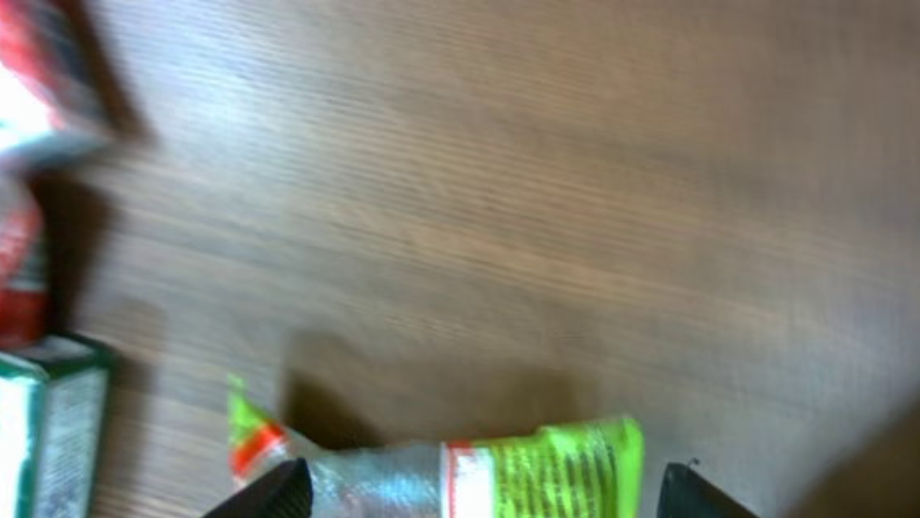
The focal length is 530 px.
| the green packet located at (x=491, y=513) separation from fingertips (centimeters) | 8.2 |
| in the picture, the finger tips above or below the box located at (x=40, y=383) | below |
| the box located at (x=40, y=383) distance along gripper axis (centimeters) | 8.3 |
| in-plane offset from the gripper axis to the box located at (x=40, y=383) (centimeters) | 15.8 to the left, 3.5 down |
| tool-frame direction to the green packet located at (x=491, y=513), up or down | down |
